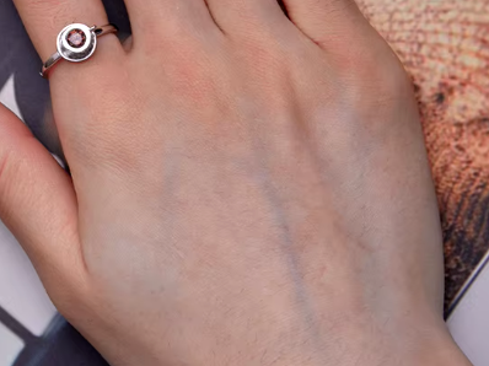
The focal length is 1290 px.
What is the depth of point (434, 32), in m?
0.311
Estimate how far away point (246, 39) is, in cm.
30.4
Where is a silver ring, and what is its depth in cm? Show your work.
Location: (76, 43)
Opposite edges: (42, 65), (113, 25)
Size in the image = sqrt((113 - 42)^2 + (65 - 25)^2) = 81 px
Physical size: about 1.9 cm
Depth = focal length * physical size / size in the image = 1290 * 1.9 / 81 = 30.3 cm
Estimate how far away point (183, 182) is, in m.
0.296
